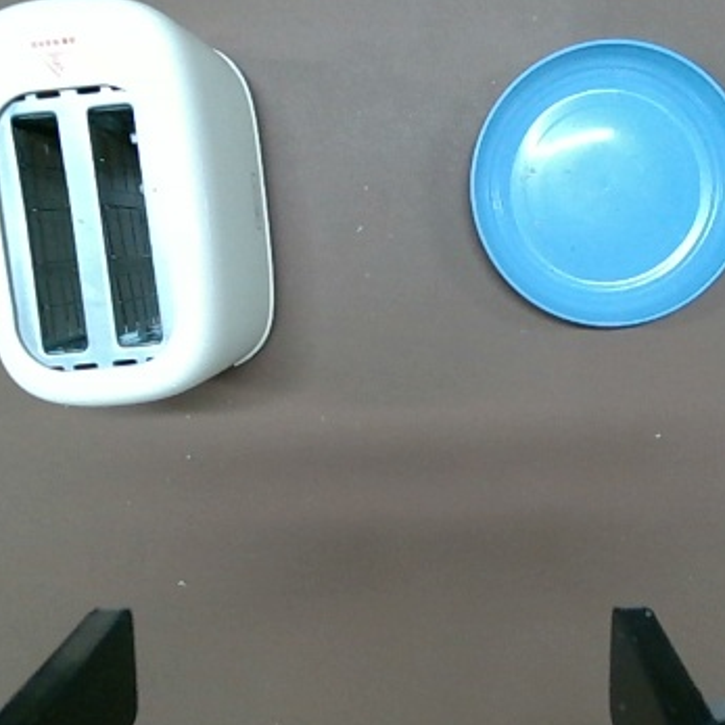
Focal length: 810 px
Operator: distance camera the toaster at (120, 278)
Answer in a sentence.
Robot: The picture puts the toaster at (120, 278) at a depth of 44.5 centimetres.
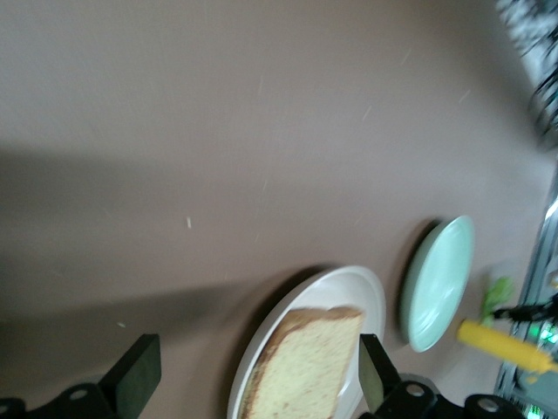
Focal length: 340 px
Operator: distance camera the slice at (297, 377)
Answer in a sentence.
Robot: The picture puts the slice at (297, 377) at a depth of 28.1 centimetres.
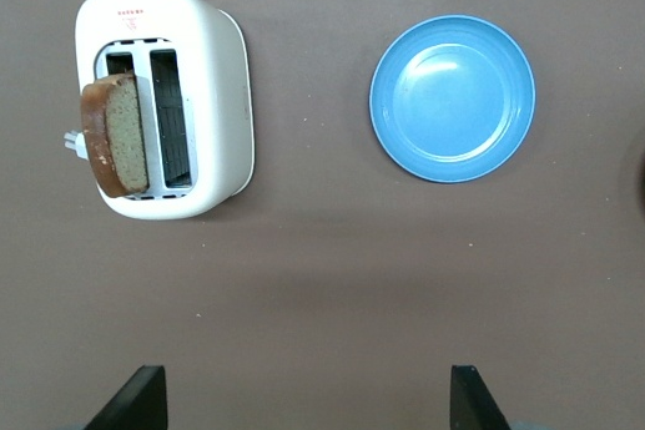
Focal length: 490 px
Operator: distance camera the toaster at (182, 45)
Answer in a sentence.
Robot: The picture puts the toaster at (182, 45) at a depth of 44.0 centimetres.
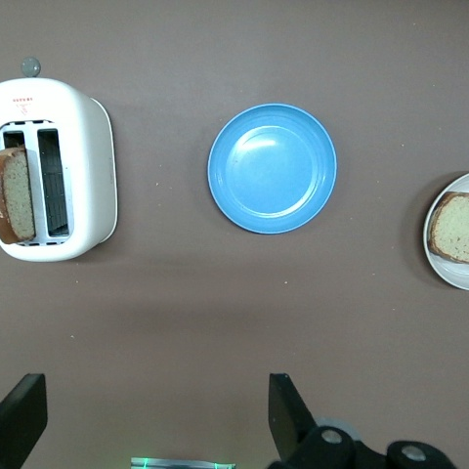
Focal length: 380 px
Operator: distance camera the slice at (7, 178)
Answer in a sentence.
Robot: The picture puts the slice at (7, 178) at a depth of 39.9 centimetres.
